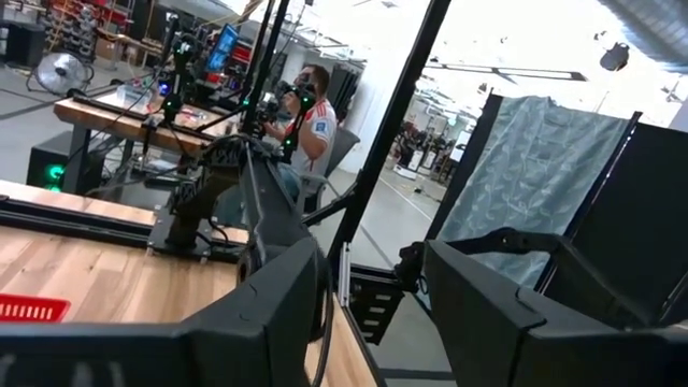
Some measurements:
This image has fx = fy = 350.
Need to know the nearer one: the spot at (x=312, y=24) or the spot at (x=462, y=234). The spot at (x=462, y=234)
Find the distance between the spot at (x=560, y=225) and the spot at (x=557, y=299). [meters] 0.43 m
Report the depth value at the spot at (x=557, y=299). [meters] 1.98 m
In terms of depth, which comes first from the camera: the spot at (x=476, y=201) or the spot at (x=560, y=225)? The spot at (x=560, y=225)
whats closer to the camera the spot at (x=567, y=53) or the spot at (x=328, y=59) The spot at (x=567, y=53)
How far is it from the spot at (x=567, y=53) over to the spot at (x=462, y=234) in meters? 2.68 m
